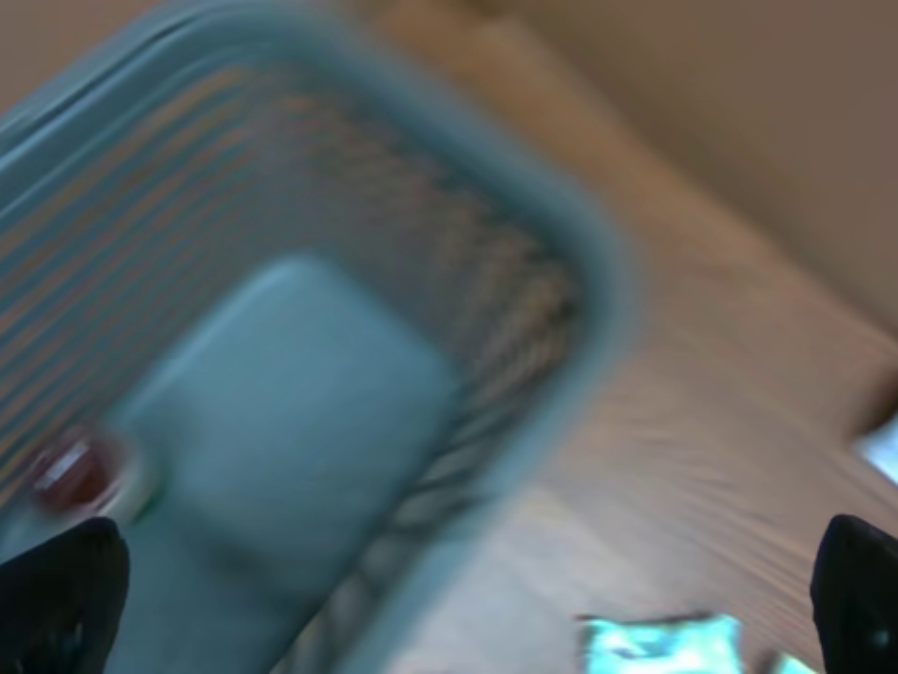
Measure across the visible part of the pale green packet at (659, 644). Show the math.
Physical span ≈ 13.1 cm
Edges: (586, 644), (736, 644)
Span in pixels = 736 − 586 = 150 px
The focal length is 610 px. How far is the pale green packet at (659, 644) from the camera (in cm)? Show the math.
Distance = focal length × physical span ÷ span in pixels = 610 × 13.1 ÷ 150 = 53.3 cm
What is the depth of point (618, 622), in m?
0.51
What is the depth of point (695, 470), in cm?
56.0
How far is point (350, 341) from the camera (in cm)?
53.4
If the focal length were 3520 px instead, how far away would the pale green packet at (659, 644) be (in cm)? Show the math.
Distance = focal length × physical span ÷ span in pixels = 3520 × 13.1 ÷ 150 = 307.4 cm
